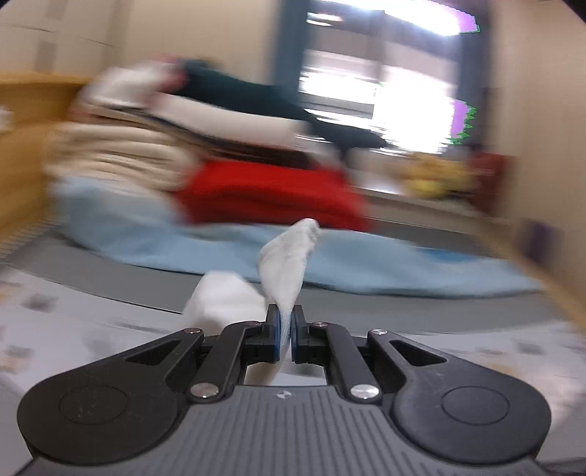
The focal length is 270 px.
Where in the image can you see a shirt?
[289, 256]

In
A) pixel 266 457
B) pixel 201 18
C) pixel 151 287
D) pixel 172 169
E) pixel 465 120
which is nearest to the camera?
pixel 266 457

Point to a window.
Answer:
(385,81)

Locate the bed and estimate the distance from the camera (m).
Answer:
(110, 289), 0.533 m

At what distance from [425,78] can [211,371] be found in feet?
7.903

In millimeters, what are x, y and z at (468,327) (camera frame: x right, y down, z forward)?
(458, 208, 552)

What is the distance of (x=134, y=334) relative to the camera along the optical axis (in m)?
0.430

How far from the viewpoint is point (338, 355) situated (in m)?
0.078

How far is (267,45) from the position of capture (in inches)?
52.30

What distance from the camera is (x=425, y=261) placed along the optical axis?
2.445 ft

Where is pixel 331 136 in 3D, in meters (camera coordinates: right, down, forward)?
(0.151, -0.366, 0.864)

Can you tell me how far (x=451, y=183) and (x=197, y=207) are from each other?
1.275m

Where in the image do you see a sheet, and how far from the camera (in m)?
[348, 264], 0.702 m

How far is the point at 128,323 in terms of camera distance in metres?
0.451

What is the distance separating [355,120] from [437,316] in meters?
1.758

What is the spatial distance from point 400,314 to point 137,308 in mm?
596

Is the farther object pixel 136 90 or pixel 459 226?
pixel 459 226

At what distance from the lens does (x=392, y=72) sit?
1.717 m

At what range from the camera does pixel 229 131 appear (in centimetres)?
75.5

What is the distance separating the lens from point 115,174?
686 mm

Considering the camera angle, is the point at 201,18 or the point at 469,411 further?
the point at 201,18
